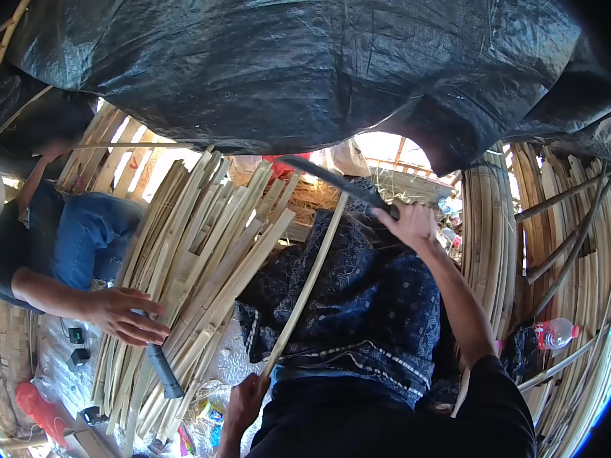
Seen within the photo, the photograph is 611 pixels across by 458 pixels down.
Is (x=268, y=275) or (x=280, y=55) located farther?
(x=268, y=275)

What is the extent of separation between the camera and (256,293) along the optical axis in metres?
0.603

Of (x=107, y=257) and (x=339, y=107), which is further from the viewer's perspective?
(x=107, y=257)

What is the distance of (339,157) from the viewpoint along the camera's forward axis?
39.43 inches

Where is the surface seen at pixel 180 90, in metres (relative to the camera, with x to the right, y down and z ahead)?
(-0.292, -0.339, 0.433)

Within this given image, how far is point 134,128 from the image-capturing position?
0.720 m

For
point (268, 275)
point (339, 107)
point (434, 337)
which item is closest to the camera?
point (434, 337)

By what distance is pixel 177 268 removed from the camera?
22.45 inches

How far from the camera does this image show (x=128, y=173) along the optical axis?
786 mm

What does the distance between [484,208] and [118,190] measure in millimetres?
1329

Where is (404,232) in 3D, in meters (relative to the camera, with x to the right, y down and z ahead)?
(0.207, 0.007, 0.461)

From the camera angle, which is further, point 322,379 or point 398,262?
point 398,262

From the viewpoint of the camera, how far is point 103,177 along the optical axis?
2.027 ft

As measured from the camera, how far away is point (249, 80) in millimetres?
457

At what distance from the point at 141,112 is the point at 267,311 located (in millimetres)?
679

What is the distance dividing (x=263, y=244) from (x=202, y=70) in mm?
465

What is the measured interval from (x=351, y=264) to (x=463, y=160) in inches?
19.52

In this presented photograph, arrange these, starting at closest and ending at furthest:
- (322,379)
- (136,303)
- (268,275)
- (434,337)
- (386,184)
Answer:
(136,303)
(322,379)
(434,337)
(268,275)
(386,184)

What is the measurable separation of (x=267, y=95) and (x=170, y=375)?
2.632 feet

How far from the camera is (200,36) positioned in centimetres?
30.7

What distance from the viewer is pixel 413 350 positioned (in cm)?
42.5

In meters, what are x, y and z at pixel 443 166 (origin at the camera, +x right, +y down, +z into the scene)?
(0.485, -0.219, 0.701)

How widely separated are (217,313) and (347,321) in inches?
13.24
